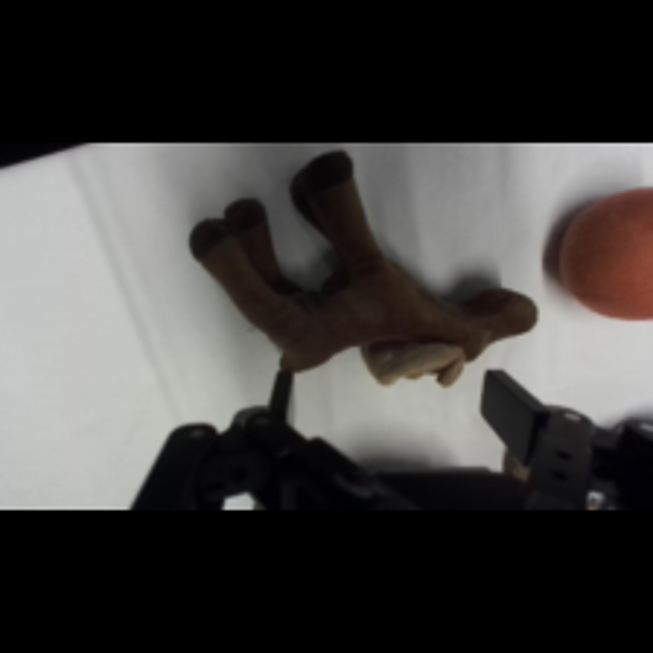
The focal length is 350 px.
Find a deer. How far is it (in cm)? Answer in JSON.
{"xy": [357, 284], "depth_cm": 22.7}
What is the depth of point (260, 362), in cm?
28.7
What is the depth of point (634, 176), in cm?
27.2
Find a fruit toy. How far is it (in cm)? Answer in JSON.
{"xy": [610, 255], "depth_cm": 23.5}
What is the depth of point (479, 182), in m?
0.261
